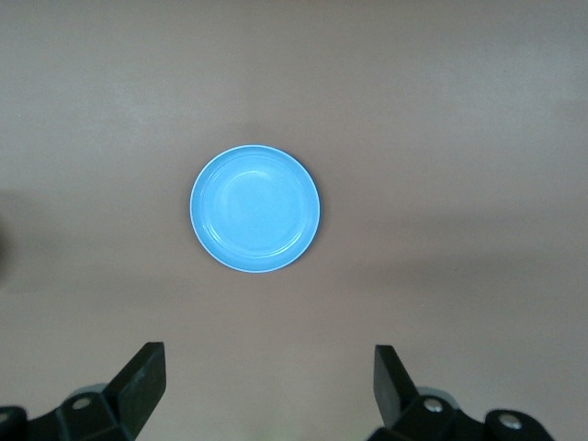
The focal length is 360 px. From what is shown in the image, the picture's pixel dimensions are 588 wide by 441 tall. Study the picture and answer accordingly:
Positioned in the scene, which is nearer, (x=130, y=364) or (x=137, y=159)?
(x=130, y=364)

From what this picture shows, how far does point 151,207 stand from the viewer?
0.57 metres

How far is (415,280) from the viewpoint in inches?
23.20

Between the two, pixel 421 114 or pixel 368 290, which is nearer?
pixel 421 114

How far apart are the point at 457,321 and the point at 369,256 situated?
0.629ft

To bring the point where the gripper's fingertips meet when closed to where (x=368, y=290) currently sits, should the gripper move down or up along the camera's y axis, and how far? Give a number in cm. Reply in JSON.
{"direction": "down", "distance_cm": 5.5}

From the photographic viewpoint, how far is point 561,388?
0.62 m

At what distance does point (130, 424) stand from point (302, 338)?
0.52m

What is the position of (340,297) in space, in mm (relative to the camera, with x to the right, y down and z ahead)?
(74, 126, 597)

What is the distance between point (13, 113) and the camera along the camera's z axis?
54.5 centimetres

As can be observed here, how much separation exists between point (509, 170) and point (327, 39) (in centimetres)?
34.4

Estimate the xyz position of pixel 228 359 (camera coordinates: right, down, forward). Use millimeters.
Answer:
(-120, 243, 624)

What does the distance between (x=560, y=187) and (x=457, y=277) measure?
21.3 cm

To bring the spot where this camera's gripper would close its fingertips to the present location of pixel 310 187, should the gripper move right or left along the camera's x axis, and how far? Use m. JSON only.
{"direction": "right", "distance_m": 0.032}

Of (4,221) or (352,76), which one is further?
(4,221)

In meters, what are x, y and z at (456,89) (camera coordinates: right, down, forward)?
(0.239, -0.198, 0.529)

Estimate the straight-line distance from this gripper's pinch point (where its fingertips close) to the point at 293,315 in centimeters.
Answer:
45.2

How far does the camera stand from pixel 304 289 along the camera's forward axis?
1.953 ft

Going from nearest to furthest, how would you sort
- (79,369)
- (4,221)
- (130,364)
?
1. (130,364)
2. (4,221)
3. (79,369)

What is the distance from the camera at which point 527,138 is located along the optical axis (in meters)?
0.54

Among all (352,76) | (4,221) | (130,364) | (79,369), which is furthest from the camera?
(79,369)

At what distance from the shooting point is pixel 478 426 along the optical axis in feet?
0.33

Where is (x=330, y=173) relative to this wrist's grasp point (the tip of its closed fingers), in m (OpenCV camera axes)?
(0.064, -0.136, 0.392)

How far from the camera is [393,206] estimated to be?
565 mm

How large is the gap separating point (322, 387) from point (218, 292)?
25.2 cm

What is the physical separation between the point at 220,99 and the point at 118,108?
6.24 inches

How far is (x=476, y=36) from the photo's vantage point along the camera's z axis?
1.686 feet
